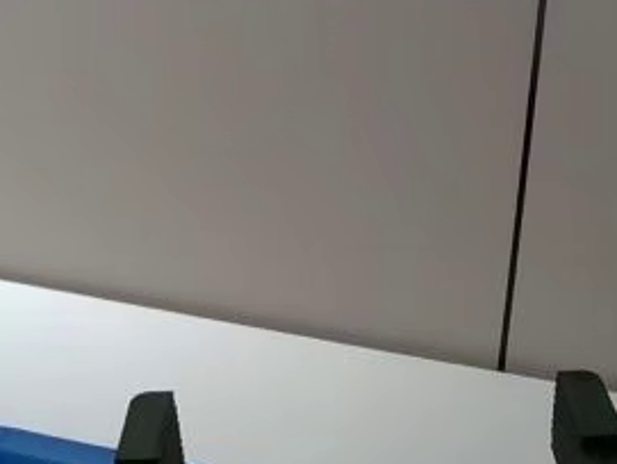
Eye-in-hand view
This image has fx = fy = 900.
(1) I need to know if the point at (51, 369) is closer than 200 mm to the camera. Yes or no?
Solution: no
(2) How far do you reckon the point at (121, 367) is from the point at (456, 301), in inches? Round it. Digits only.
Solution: 8
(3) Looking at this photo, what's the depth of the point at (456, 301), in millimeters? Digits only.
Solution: 563
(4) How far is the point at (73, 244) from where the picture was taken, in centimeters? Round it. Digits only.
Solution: 64
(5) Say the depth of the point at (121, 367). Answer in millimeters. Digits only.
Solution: 566
